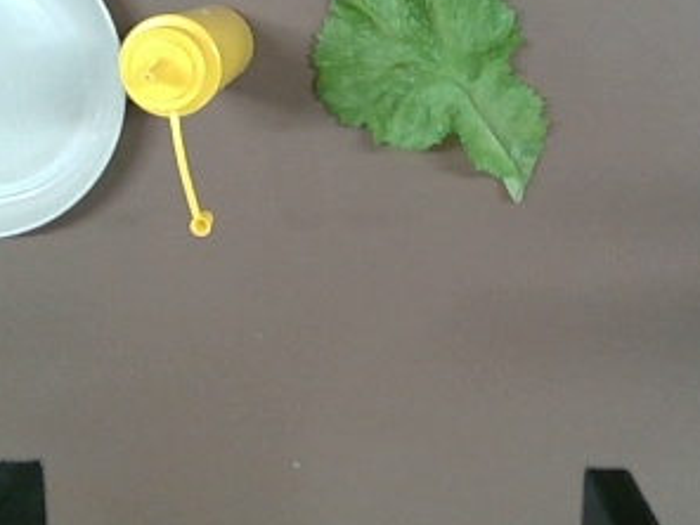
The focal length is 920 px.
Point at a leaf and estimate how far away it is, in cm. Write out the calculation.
Pixel: (415, 46)
Endpoints: (327, 18), (543, 109)
Apparent size = √((543 - 327)² + (109 - 18)²) = 234 px
Real size ≈ 14.2 cm
Distance = focal length × real size / apparent size = 920 × 14.2 / 234 = 55.8 cm
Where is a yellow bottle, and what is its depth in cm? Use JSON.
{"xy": [178, 57], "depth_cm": 40.9}
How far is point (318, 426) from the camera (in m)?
0.611
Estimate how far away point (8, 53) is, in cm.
55.4
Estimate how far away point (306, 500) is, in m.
0.623
